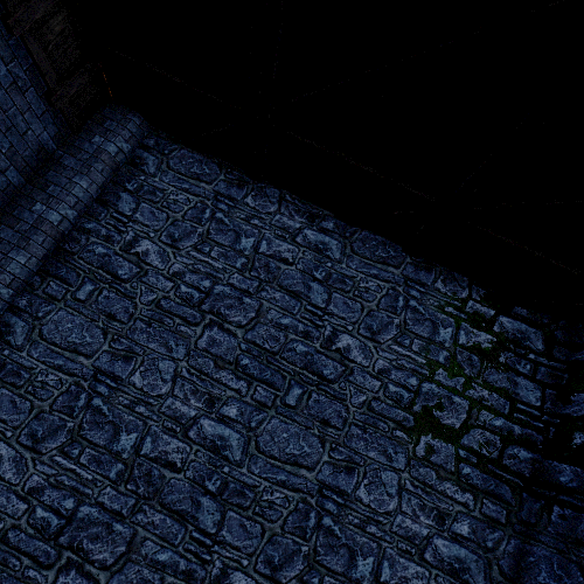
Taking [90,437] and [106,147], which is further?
[106,147]

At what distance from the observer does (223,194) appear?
6427mm

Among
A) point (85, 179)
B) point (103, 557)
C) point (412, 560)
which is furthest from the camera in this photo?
point (85, 179)

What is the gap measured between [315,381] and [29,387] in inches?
159

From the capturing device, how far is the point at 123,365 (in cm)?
521

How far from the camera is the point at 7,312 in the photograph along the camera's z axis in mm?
5214

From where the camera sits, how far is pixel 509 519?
17.2 ft

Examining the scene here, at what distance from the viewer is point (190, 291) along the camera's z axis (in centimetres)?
575

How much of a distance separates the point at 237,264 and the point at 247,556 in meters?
4.05

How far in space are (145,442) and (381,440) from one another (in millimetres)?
3302

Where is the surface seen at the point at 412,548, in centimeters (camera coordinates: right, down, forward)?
(158, 339, 500)

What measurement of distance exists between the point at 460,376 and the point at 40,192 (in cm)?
710

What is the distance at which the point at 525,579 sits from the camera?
15.9 feet

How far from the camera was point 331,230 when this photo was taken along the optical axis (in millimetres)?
6491

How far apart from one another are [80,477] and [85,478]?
76mm

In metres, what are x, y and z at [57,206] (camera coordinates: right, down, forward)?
(-3.62, -1.32, 5.55)

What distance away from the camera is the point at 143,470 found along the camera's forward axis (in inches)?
189

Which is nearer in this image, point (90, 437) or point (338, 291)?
point (90, 437)

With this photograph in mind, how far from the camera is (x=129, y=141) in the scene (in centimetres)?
626

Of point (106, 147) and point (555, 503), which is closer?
point (555, 503)

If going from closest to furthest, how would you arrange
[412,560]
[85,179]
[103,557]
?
[103,557]
[412,560]
[85,179]

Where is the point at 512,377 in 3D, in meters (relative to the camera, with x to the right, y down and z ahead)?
(3.41, 1.34, 6.05)

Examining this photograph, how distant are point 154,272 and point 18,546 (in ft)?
12.8
